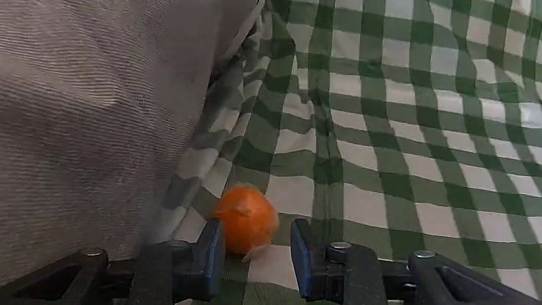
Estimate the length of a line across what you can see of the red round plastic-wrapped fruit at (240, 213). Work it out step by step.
Real size ~ 3.6 cm
Opposite edges: (226, 192), (262, 246)
Size in the image = sqrt((262 - 226)**2 + (246 - 192)**2) = 65 px
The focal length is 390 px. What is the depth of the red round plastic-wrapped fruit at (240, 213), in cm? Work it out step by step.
Depth = focal length * real size / size in the image = 390 * 3.6 / 65 = 21.6 cm
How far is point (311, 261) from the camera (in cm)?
10.3
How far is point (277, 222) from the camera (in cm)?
21.2
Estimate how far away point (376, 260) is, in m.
0.092
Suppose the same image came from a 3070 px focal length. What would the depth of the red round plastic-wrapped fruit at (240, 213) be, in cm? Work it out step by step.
Depth = focal length * real size / size in the image = 3070 * 3.6 / 65 = 170.0 cm
